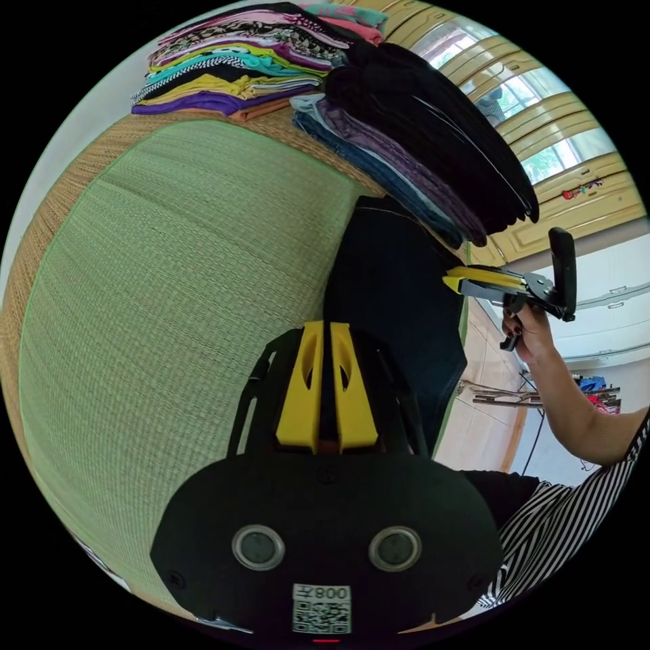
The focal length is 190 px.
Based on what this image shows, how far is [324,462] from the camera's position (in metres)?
0.050

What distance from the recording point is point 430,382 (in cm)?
22.2

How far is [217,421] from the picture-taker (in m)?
0.149

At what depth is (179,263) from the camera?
0.461ft

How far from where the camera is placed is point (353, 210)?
224 mm

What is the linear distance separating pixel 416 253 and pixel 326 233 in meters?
0.126

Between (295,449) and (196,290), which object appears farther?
(196,290)

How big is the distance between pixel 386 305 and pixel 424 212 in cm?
20.5

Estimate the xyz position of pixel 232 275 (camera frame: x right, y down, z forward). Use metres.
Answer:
(-0.091, -0.053, 0.162)

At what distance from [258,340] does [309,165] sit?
0.805ft

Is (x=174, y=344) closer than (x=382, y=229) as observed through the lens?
Yes

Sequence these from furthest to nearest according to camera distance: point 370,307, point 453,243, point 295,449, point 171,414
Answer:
point 453,243 > point 370,307 > point 171,414 > point 295,449

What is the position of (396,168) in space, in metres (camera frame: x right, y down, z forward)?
(0.104, -0.248, 0.214)

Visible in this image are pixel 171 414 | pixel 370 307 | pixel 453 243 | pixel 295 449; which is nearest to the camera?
pixel 295 449

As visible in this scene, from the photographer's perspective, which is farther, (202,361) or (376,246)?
(376,246)

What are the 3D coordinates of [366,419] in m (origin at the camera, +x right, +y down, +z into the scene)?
(0.015, 0.034, 0.068)

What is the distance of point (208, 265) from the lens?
0.499 feet

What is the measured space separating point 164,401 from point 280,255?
0.603ft

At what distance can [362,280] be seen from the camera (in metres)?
0.210

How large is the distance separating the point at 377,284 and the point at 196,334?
0.650 feet

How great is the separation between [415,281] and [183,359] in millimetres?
272

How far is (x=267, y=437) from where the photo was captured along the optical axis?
61 millimetres

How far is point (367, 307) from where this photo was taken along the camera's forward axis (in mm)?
210
